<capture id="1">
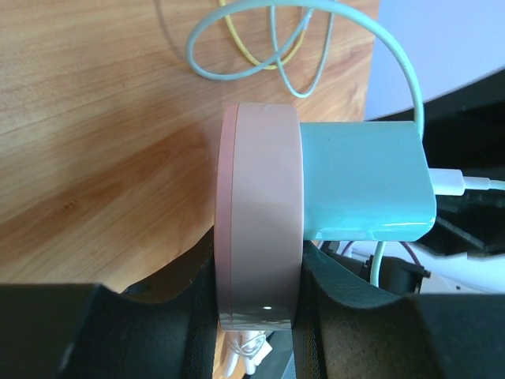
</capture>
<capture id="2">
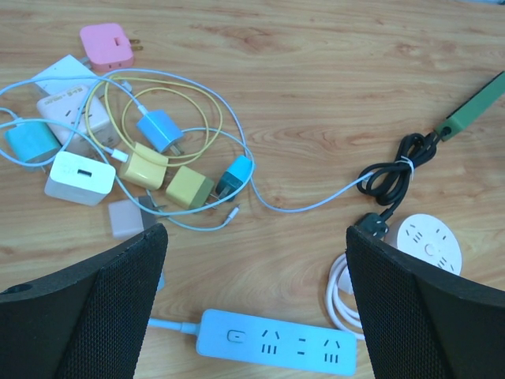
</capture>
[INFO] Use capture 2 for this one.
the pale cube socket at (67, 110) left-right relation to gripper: Left
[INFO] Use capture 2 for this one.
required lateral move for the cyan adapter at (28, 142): Left
